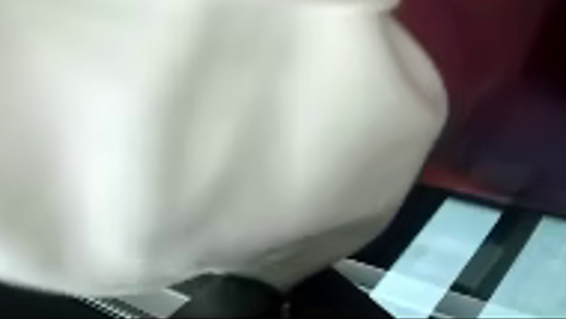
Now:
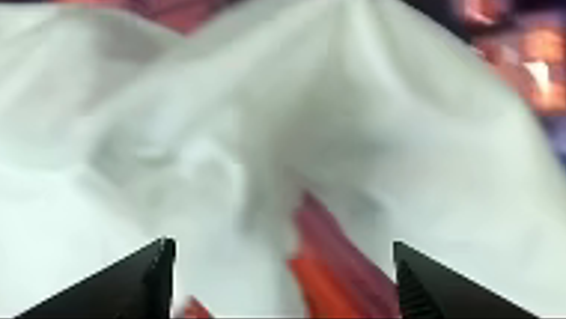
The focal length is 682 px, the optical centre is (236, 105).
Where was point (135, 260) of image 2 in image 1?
on the gripper
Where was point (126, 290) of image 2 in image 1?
on the gripper
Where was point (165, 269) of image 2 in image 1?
on the gripper
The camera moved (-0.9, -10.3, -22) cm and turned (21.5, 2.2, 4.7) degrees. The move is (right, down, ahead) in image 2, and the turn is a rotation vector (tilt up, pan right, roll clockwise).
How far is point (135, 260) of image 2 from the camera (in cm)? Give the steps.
Match in image 1: it moves with the camera, so can't triangulate
Depth by eye ≈ 17.1 cm
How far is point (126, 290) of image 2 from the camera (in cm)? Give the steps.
Match in image 1: it moves with the camera, so can't triangulate
Depth by eye ≈ 15.4 cm
